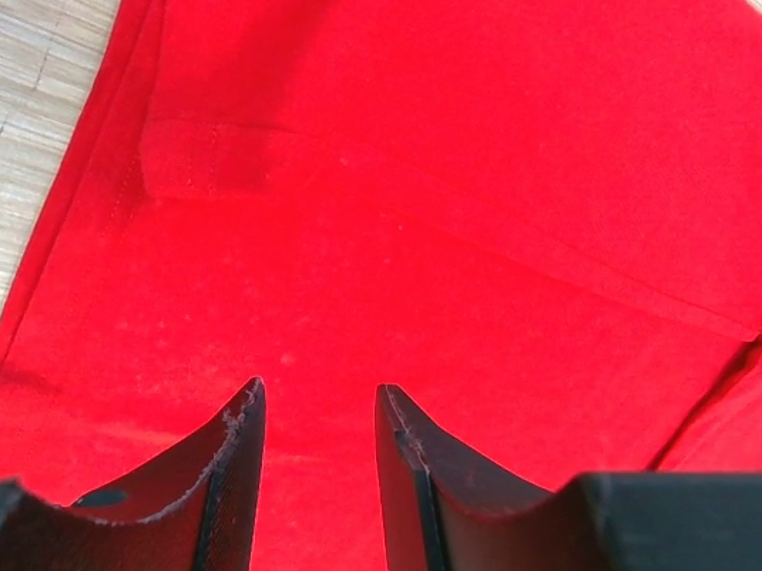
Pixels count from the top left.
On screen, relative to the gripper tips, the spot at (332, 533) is lower.
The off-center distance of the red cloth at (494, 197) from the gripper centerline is 0.068 m right.
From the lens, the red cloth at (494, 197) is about 0.226 m away.
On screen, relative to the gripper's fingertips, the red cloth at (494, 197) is higher.
